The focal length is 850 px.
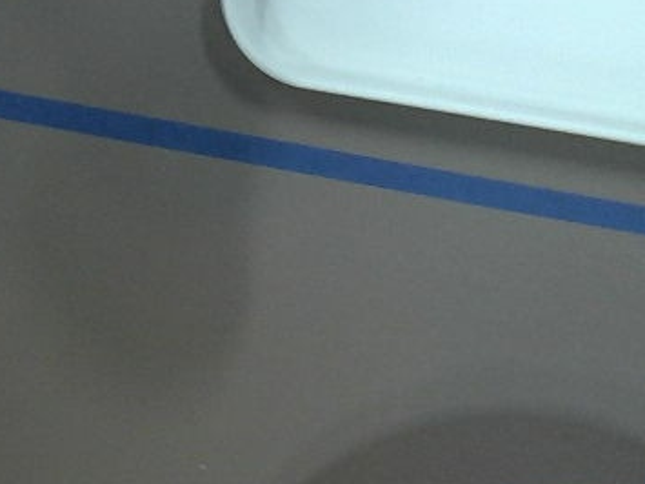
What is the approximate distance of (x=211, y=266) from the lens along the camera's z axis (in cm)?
30.2

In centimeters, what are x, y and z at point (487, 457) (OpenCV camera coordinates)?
(5.9, 7.7, 30.5)

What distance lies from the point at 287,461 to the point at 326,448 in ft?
0.048

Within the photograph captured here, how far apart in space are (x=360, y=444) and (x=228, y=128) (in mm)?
123

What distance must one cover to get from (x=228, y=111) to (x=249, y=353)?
0.087 m

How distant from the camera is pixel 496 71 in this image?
0.996 ft

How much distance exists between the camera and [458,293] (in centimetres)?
30.5

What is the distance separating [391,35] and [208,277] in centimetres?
10.7

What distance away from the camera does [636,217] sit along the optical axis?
1.013 ft

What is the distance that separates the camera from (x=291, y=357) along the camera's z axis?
0.992 feet

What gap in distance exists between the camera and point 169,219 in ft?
0.988

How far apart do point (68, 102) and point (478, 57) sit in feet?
0.481

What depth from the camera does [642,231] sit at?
0.309 m

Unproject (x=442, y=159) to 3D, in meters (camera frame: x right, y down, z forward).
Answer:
(0.043, -0.029, 0.306)

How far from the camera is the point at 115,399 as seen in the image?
11.79 inches

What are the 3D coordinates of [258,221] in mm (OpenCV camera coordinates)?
(-23, -7, 302)

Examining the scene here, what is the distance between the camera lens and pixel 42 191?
299mm

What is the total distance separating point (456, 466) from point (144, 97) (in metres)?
0.173
